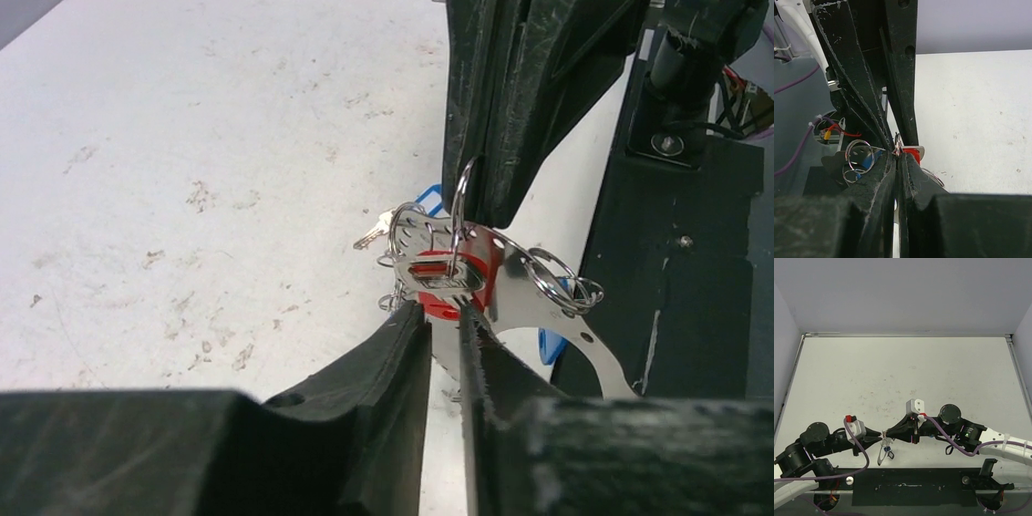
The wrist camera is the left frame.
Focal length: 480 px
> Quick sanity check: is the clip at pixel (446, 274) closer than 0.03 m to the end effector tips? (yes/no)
yes
